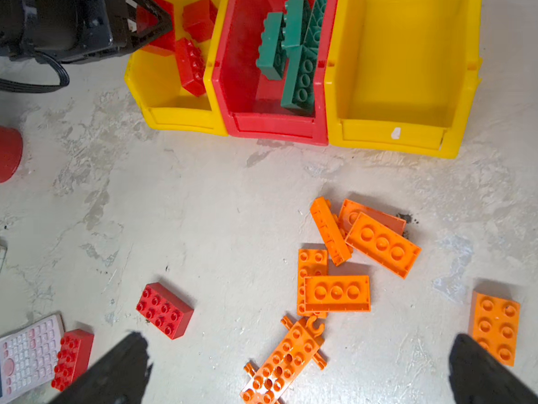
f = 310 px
Should a person facing the camera turn right to look at the bare yellow bin located at (402, 81)?
=> no
Suppose the image is mirrored so that its left and right trade places. Is the bare yellow bin located at (402, 81) then on the left or right side?
=> left
From the camera's view, which way would the small red lego located at (162, 307) have to be slid to move it away from the gripper, left or right?
=> left
Suppose the picture is shown in a mirror. Does the small red lego located at (162, 307) then appear on the right?
=> yes
